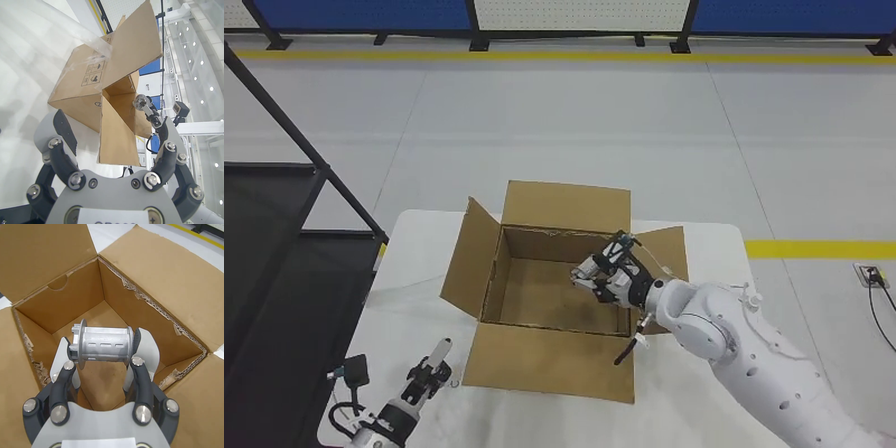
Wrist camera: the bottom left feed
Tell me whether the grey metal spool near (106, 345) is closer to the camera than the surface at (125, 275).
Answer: yes
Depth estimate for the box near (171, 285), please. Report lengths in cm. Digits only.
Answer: 20
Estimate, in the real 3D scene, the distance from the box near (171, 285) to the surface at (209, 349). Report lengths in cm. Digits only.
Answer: 12
